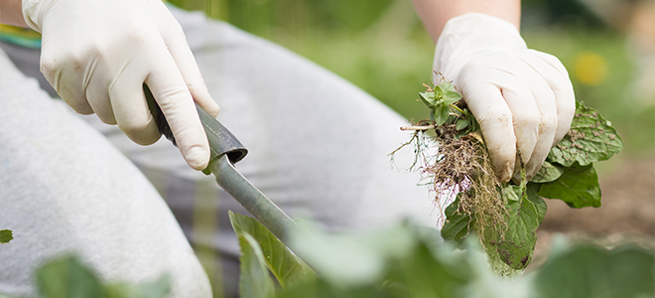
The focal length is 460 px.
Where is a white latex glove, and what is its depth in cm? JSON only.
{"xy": [506, 90], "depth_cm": 45.8}
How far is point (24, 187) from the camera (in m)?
0.488
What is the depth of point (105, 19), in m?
0.453
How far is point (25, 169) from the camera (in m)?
0.491
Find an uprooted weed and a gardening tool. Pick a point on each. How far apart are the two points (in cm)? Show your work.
Uprooted weed: pixel (458, 172), depth ≈ 41.5 cm
Gardening tool: pixel (226, 169), depth ≈ 37.3 cm
Offset across the image ≈ 20.1 cm
Depth offset = 41.5 − 37.3 = 4.2 cm
Straight-line distance = √(offset across the image² + depth offset²) = √(20.1² + 4.2²) = 20.5 cm
